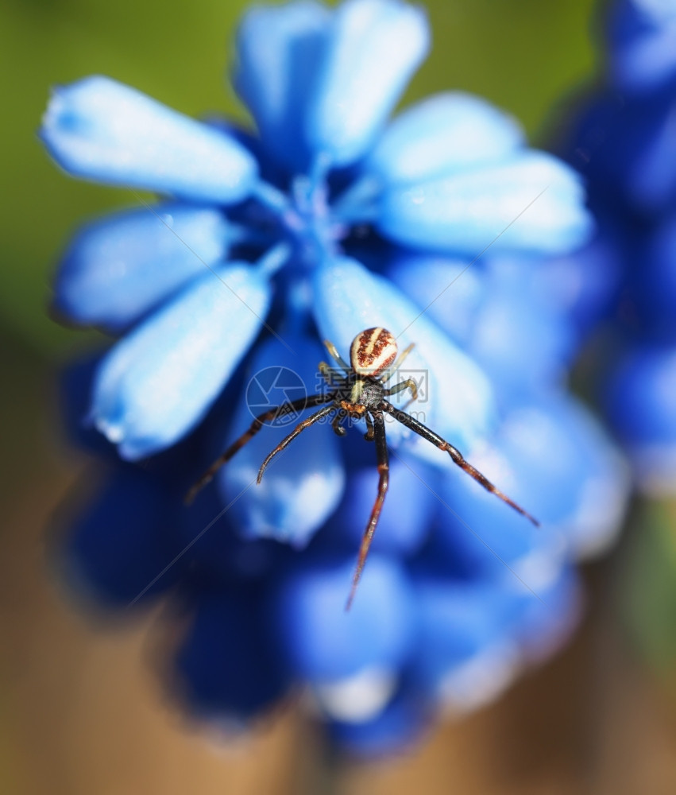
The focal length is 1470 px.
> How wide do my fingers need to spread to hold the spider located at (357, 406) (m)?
0.010 m
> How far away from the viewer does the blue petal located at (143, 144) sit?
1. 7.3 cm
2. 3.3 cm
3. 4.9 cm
3.
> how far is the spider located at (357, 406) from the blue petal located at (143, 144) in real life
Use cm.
1.2 cm
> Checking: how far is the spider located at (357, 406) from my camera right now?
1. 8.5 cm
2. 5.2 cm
2.
